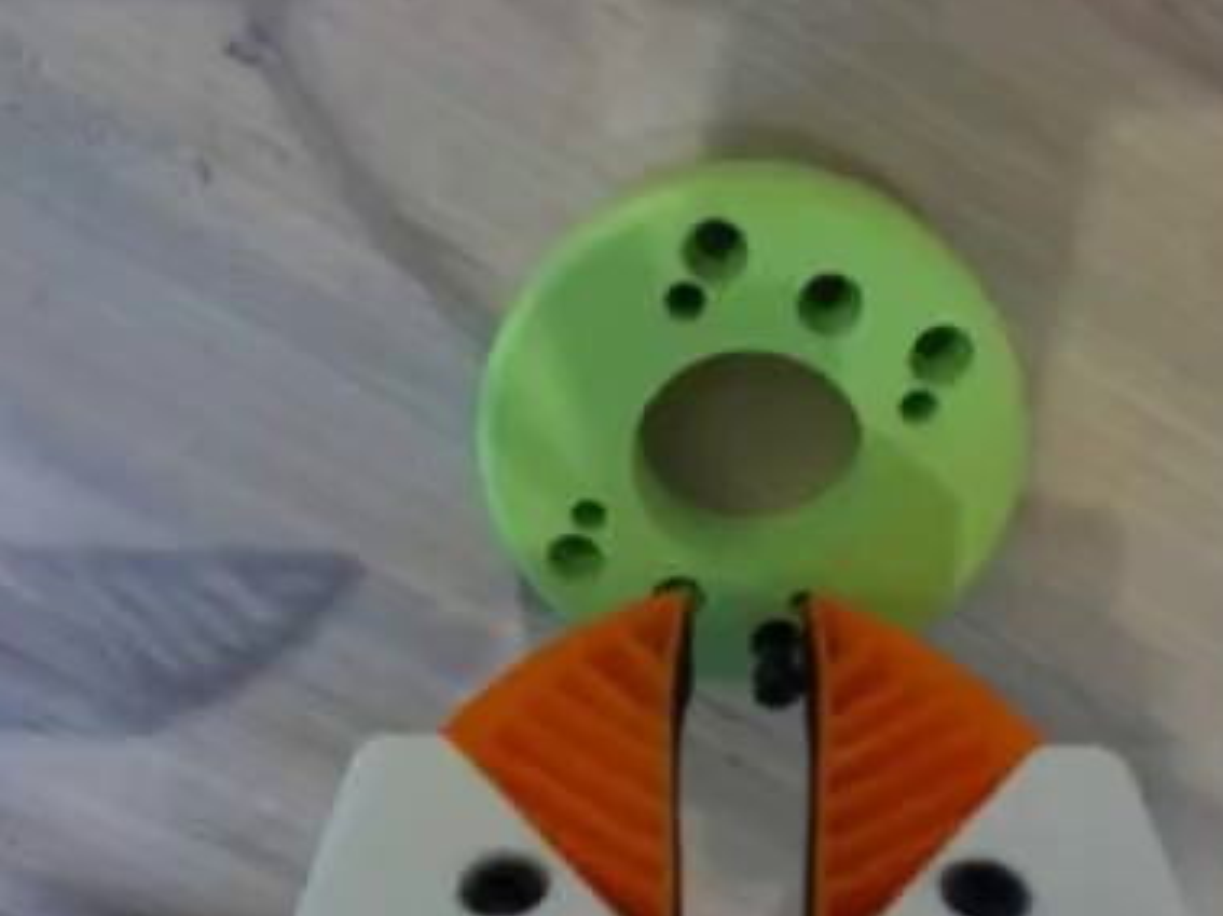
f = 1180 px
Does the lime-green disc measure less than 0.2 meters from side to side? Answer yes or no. yes
